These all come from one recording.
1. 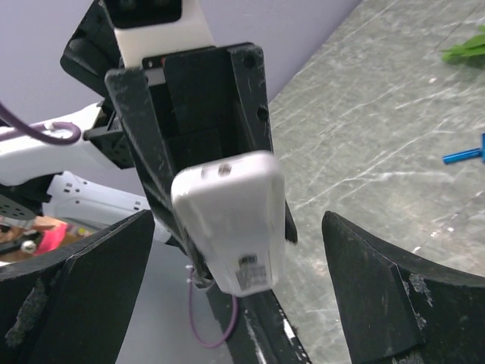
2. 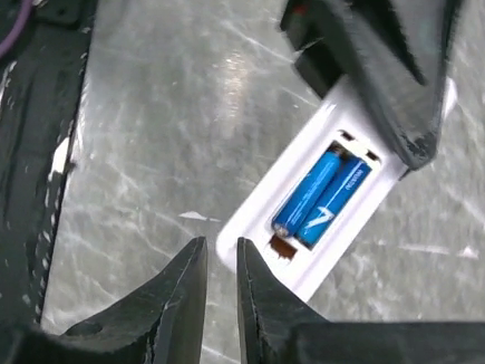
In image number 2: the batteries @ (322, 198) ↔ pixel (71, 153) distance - 27.5 centimeters.
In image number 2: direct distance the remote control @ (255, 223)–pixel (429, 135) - 8.2 centimeters.
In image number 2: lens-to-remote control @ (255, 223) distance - 18.5 centimeters.
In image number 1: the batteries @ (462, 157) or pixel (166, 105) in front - Pixel (166, 105).
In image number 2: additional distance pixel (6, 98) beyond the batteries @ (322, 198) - 19.1 centimeters.
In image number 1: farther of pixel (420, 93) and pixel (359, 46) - Pixel (359, 46).
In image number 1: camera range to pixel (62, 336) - 7.7 centimeters.
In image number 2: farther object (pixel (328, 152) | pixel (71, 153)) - Pixel (71, 153).
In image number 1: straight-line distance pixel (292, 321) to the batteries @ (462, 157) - 33.5 centimeters.
